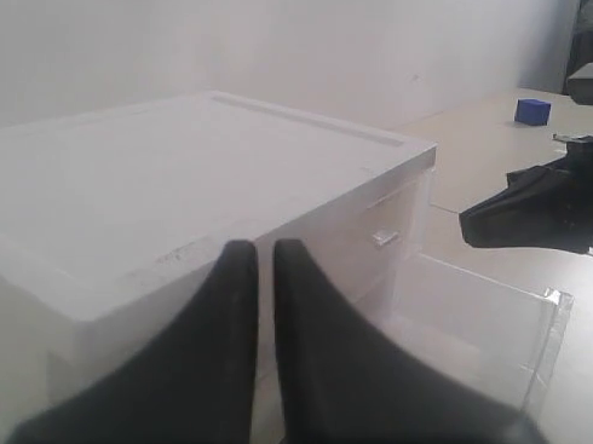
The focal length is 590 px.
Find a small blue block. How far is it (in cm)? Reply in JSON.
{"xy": [534, 110], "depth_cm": 145.1}
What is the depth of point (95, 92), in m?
0.66
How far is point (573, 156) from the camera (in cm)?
41.0
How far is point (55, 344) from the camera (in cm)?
24.3
